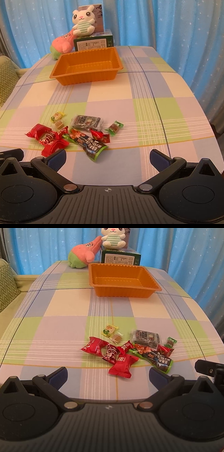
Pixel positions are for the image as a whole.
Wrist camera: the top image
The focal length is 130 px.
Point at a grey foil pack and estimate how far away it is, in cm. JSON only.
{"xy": [87, 121], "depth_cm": 32.4}
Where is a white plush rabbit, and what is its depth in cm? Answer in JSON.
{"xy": [83, 20], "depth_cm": 50.4}
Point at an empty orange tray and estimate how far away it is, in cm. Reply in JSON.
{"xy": [85, 75], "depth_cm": 44.1}
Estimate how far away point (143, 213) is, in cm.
4.0
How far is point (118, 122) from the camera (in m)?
0.344
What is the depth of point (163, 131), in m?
0.311
